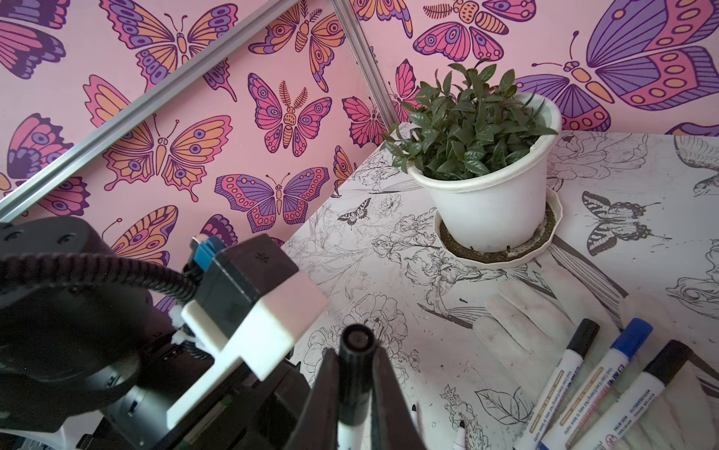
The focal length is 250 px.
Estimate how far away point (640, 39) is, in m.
0.310
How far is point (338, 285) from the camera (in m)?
0.467
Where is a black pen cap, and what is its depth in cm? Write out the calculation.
Position in the image: (358, 344)
Edge pixels: (351, 424), (359, 324)
Apparent size = √((359 - 351)² + (424 - 324)²) = 100 px
Real size ≈ 3.5 cm
Depth = focal length × real size / apparent size = 250 × 3.5 / 100 = 8.8 cm
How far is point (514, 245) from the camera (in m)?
0.335
